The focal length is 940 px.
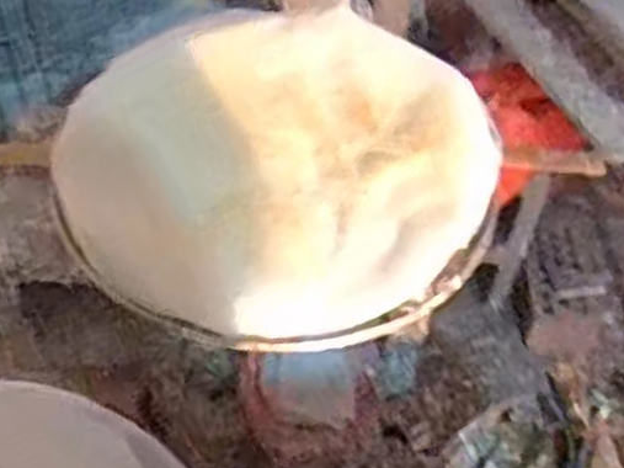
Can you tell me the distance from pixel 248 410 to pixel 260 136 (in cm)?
24.8

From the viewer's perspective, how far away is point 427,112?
2.763 feet

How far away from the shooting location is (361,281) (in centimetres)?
74.4

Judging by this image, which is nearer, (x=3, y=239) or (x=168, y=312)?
(x=168, y=312)

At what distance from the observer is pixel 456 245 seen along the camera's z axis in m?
0.759

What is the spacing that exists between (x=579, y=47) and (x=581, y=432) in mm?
746

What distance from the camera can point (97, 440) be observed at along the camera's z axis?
610mm

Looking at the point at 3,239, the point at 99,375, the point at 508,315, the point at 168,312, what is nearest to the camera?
the point at 168,312

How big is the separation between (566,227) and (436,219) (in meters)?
1.006

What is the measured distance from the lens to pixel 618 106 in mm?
1278

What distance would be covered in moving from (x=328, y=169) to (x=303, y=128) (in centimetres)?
5.5

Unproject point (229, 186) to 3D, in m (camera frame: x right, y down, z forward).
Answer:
(-0.069, -0.039, 0.783)

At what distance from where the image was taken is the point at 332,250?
0.760 m

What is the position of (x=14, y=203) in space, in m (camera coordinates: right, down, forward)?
(-0.255, -0.026, 0.790)

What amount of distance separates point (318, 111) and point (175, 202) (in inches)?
6.62

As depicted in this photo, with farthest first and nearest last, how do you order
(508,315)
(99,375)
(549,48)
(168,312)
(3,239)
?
(508,315) → (549,48) → (99,375) → (3,239) → (168,312)

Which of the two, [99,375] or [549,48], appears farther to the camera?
[549,48]

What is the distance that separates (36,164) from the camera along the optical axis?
2.690 ft

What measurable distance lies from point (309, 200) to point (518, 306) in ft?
3.435

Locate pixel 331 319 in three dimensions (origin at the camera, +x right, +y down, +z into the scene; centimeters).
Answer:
(1.5, 6.6, 72.2)

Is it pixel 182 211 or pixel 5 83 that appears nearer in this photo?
pixel 182 211

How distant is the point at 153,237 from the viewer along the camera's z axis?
74.9 cm

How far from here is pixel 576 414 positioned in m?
0.729
